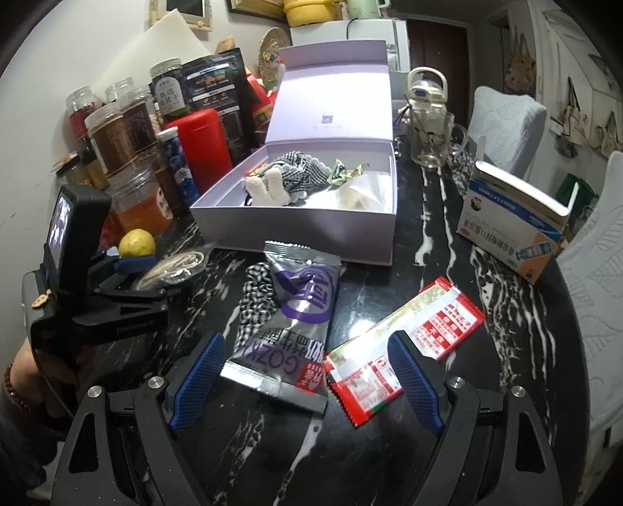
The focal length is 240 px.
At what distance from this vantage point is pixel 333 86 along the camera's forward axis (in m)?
0.362

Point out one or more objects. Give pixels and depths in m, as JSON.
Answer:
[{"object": "silver snack pouch", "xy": [296, 323], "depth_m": 0.143}]

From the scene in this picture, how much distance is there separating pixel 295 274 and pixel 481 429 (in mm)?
181

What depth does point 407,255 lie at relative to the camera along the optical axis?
23.0cm

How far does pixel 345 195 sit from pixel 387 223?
9.3 cm

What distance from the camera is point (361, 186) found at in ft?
0.839

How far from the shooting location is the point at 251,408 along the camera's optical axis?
14.4 centimetres

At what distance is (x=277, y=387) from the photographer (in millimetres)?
132

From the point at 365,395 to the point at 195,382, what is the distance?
4.18 inches

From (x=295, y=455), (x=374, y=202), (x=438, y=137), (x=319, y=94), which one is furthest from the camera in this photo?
(x=319, y=94)

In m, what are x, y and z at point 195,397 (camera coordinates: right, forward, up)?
(-0.044, 0.077, -0.052)

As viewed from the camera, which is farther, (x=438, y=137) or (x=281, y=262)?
(x=438, y=137)

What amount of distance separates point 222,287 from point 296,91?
40.1cm

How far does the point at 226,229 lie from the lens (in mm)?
253

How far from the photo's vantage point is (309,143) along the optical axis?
367mm

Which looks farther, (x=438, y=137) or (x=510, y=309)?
(x=438, y=137)

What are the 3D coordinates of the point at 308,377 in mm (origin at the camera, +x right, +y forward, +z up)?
(1, 136, -69)

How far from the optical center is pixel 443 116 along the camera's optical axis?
297 millimetres
